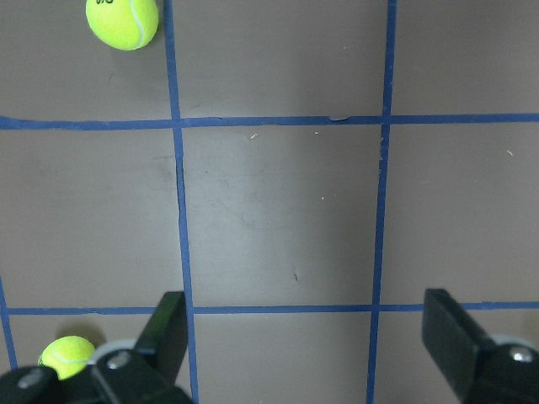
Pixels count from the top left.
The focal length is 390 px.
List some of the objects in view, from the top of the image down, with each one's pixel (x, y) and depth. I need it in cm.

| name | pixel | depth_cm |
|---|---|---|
| yellow tennis ball | [120, 24] | 36.6 |
| yellow tennis ball | [68, 355] | 46.9 |

